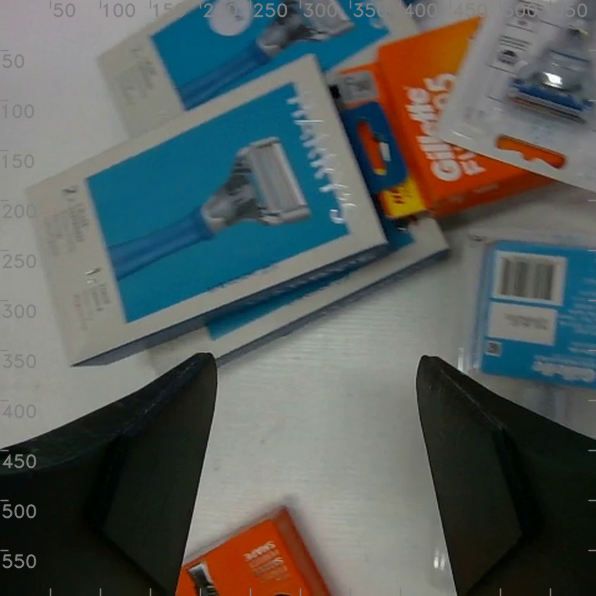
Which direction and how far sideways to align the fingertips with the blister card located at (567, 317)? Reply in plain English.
Roughly 0.128 m right for the blister card located at (567, 317).
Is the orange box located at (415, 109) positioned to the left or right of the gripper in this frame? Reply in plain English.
Hmm, right.
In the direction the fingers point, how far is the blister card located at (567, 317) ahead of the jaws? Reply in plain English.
It's 0.066 m.
